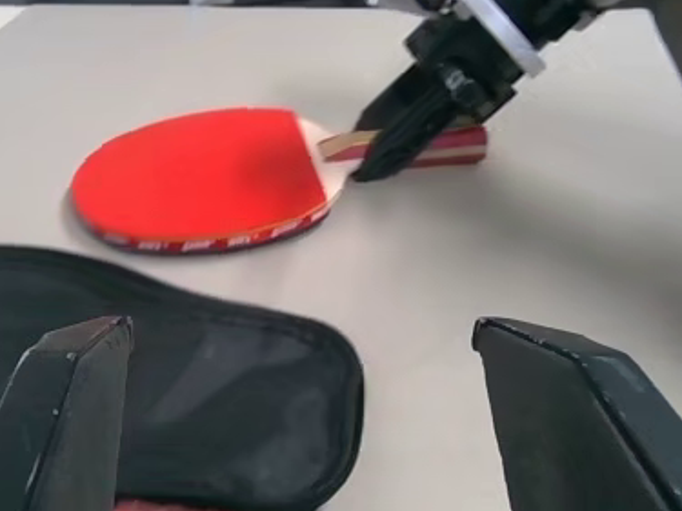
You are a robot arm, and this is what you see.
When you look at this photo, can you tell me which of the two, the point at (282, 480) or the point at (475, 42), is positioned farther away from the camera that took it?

Of the point at (282, 480) and the point at (475, 42), the more remote from the camera is the point at (475, 42).

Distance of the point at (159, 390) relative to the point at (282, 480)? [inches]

Going straight from the point at (282, 480) to the point at (159, 390) covers 2.8 inches.

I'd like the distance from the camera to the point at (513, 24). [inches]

Looking through the camera, the point at (513, 24) is about 15.6 inches away.

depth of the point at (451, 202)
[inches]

The photo places the point at (451, 202) at a depth of 16.4 inches.

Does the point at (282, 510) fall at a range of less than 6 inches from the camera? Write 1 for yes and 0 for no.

0

